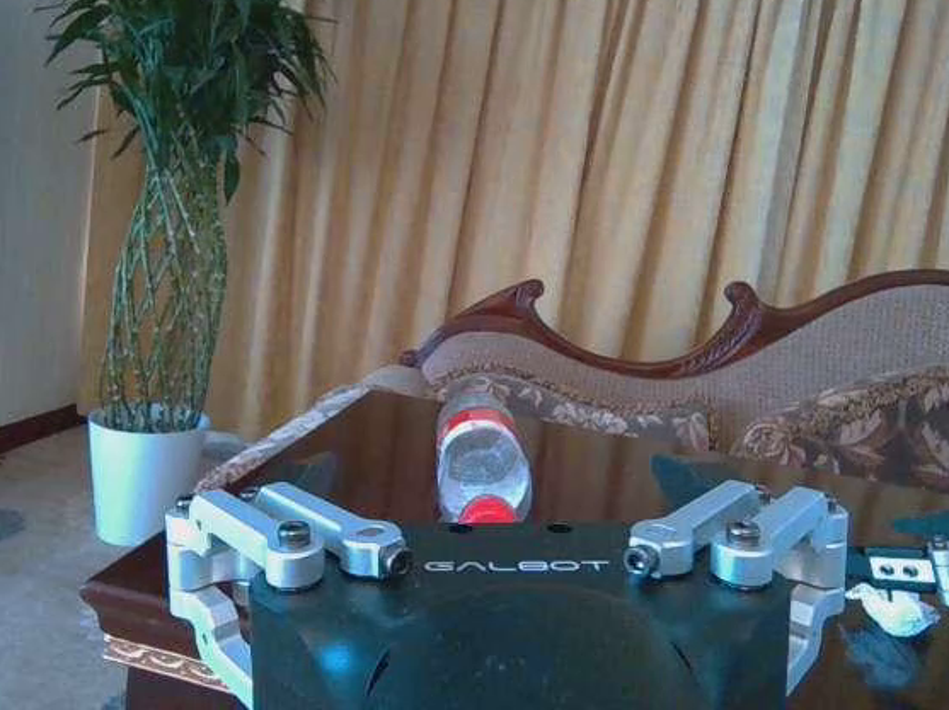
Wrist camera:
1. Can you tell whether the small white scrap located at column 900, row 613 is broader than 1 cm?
Yes.
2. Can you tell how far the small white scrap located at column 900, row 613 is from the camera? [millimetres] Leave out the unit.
383
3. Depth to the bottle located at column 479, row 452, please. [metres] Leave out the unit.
0.447
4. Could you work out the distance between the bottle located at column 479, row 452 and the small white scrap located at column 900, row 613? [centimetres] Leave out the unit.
26.1
